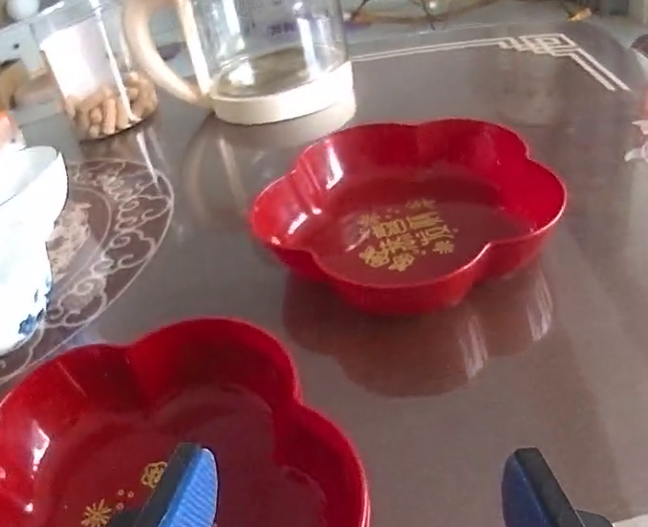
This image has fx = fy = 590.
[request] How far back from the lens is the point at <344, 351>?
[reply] Its depth is about 29.8cm.
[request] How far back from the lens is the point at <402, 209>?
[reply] Its depth is about 37.7cm.
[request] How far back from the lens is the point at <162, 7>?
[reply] Its depth is about 52.1cm.
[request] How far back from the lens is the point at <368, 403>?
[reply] Its depth is about 26.9cm.
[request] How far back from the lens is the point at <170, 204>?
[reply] Its depth is about 45.6cm.
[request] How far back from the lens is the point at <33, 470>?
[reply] Its depth is about 23.7cm.
